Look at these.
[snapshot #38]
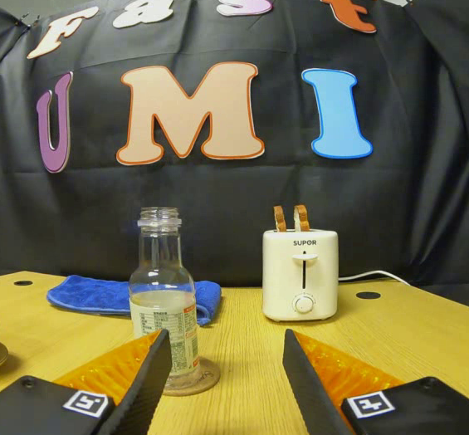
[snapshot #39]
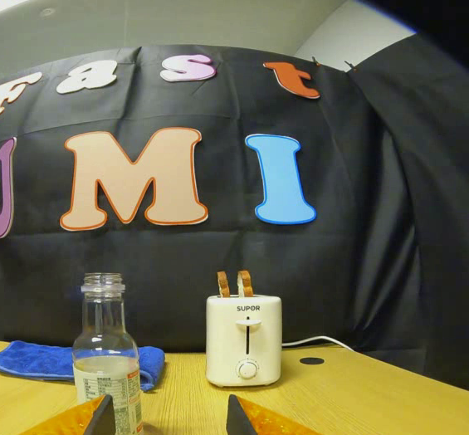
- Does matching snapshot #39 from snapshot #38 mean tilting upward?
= yes
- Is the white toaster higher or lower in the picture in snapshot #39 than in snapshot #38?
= lower
